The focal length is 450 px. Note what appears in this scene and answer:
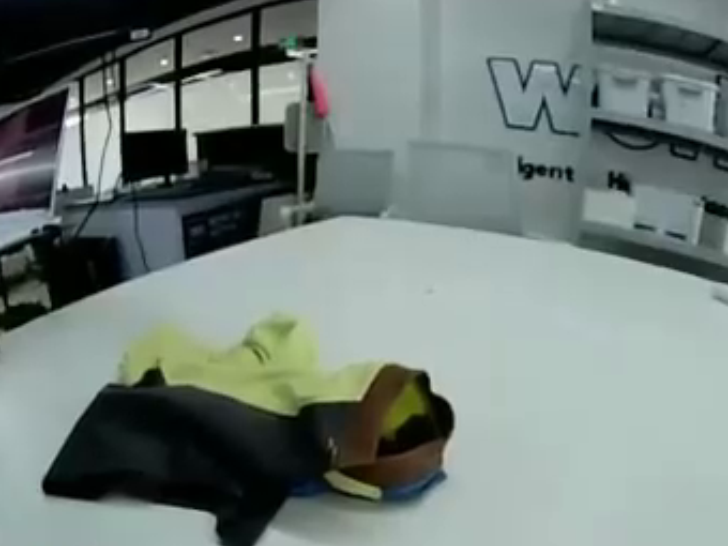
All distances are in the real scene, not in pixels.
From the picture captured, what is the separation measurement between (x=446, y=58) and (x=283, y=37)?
167.6 centimetres

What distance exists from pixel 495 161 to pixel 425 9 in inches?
57.30

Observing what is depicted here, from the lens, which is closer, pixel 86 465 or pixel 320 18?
pixel 86 465

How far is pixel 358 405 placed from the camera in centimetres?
24.9

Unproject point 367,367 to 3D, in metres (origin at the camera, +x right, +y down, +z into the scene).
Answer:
(0.002, 0.057, 0.271)

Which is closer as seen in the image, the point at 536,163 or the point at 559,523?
the point at 559,523

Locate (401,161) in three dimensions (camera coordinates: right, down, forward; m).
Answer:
(0.222, -0.666, 2.635)

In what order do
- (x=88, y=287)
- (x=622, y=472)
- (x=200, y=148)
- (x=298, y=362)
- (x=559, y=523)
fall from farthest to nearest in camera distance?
1. (x=200, y=148)
2. (x=88, y=287)
3. (x=298, y=362)
4. (x=622, y=472)
5. (x=559, y=523)

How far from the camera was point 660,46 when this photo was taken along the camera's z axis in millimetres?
1919

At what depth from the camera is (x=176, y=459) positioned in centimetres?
25.8

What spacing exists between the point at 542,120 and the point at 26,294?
419.2 centimetres

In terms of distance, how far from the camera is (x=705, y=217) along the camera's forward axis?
1867 millimetres

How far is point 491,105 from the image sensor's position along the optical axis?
2.62 m

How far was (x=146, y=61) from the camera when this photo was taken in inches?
170.94

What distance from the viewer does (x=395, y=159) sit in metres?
2.63

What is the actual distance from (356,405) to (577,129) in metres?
2.70

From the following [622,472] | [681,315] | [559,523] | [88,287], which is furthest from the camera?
[88,287]

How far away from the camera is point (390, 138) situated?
2.67 metres

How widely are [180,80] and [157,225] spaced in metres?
2.73

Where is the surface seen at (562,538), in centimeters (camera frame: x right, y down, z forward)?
(12.1, 15.0, 21.6)

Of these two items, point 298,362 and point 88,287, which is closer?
point 298,362

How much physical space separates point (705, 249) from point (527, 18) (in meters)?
1.69

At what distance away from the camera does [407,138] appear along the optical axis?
8.629ft
